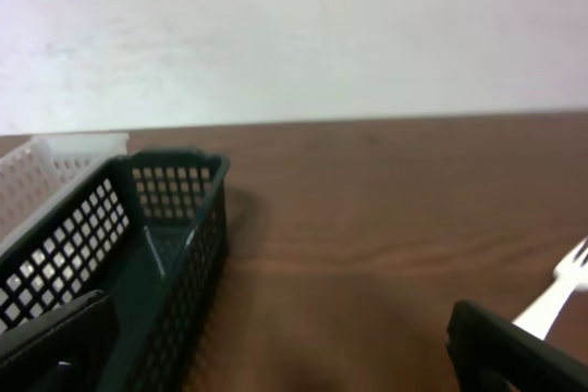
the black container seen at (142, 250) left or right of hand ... Left.
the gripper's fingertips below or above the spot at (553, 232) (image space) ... Below.
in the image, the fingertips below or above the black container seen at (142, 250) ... Below.
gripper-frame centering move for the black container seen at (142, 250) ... Left: 14.3 centimeters and down: 13.2 centimeters.
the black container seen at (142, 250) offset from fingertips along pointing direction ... 23.3 centimeters.
